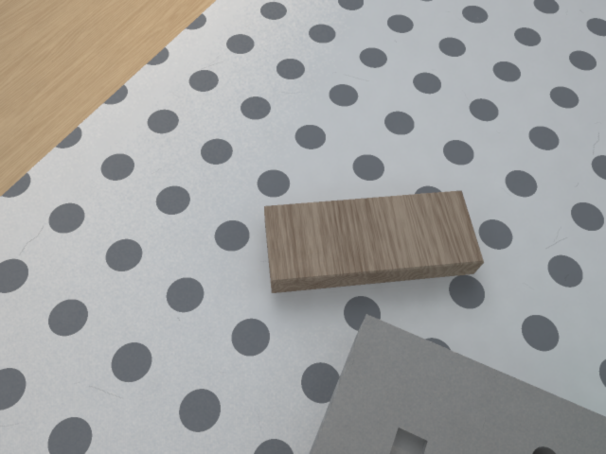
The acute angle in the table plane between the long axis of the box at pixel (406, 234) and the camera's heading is 79°.
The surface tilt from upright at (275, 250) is 89°.
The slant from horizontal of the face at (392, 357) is 0°.
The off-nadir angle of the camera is 28°.
